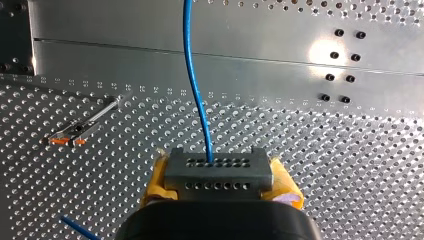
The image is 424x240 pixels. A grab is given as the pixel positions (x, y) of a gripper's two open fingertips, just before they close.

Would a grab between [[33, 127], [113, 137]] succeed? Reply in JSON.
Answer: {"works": true}

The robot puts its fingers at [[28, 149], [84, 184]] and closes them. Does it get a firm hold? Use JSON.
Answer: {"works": false, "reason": "misses"}

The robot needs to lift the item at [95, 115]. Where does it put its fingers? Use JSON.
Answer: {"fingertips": [[64, 116], [87, 146]]}

